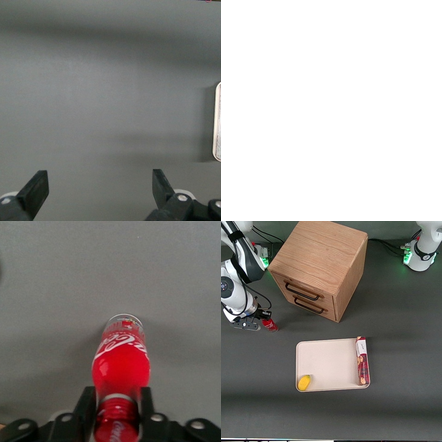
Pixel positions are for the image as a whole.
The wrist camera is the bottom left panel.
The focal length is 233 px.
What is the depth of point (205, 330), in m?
0.311
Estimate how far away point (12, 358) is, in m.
0.309
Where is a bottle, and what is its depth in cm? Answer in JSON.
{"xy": [121, 365], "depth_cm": 17.1}
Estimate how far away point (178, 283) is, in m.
0.294
